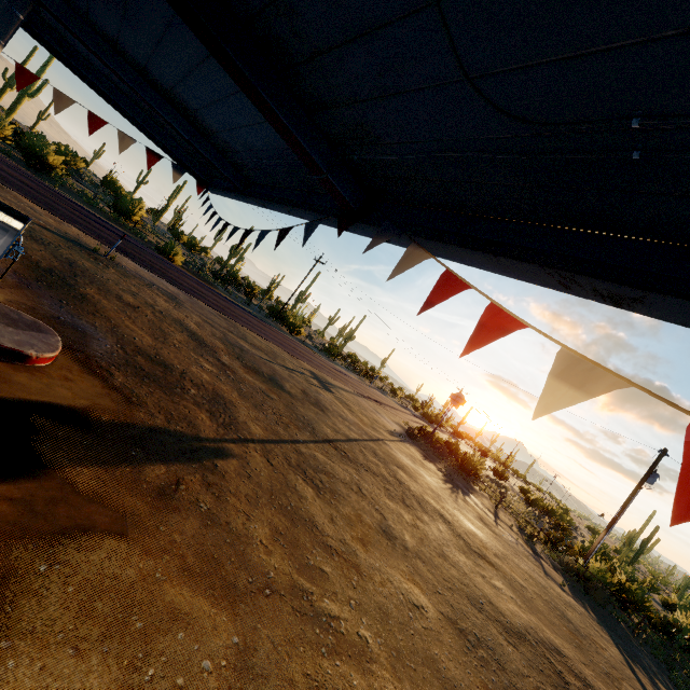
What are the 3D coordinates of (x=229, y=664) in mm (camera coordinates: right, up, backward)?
(-1066, -2941, -3174)

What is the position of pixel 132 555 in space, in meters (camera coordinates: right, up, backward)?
(-2.16, -2.14, -3.50)

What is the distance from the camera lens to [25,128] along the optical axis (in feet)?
174

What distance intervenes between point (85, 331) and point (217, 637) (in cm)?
640

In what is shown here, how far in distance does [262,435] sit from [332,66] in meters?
7.53

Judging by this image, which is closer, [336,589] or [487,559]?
[336,589]

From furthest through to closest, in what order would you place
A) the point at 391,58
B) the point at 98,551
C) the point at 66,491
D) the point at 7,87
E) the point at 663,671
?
1. the point at 7,87
2. the point at 663,671
3. the point at 66,491
4. the point at 98,551
5. the point at 391,58

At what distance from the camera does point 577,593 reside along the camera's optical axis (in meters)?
15.3

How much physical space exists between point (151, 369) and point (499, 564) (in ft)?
39.2

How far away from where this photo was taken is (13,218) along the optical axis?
4504mm

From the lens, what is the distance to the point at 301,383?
1573 centimetres

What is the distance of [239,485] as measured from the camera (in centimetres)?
580

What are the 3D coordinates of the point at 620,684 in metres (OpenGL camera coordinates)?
(7.17, -8.82, -8.98)

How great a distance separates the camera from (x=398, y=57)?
1.77 meters

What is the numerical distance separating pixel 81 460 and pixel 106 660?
2286 mm

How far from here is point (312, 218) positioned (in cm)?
431

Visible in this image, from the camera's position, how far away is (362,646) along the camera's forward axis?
444 centimetres

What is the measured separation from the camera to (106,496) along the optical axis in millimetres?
3955

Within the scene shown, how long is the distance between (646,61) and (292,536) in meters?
6.27

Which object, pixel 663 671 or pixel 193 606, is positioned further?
pixel 663 671

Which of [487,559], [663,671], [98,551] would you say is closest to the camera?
[98,551]

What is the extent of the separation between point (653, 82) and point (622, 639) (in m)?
19.7
